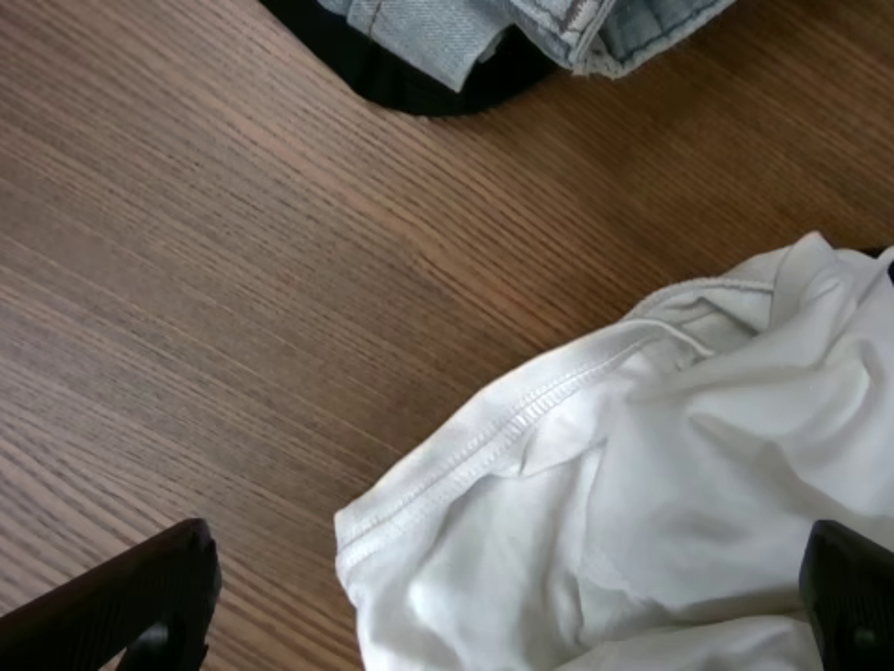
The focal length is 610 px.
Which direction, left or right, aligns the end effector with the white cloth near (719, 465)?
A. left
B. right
B
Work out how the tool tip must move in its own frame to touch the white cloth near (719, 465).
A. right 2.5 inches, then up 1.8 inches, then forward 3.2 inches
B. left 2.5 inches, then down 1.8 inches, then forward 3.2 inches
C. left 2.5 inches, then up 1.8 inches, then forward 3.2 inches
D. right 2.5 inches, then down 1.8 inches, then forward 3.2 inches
D
